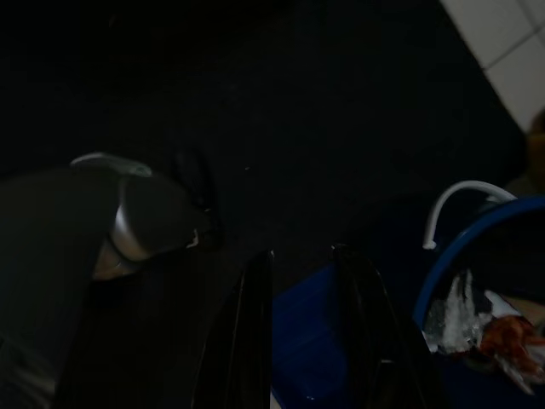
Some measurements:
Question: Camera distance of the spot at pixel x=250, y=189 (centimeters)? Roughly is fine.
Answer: Its depth is about 63 cm.

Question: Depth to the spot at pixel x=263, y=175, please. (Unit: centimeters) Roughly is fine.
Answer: Looks like 63 cm.

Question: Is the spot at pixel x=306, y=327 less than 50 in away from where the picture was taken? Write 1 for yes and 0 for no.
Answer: 1

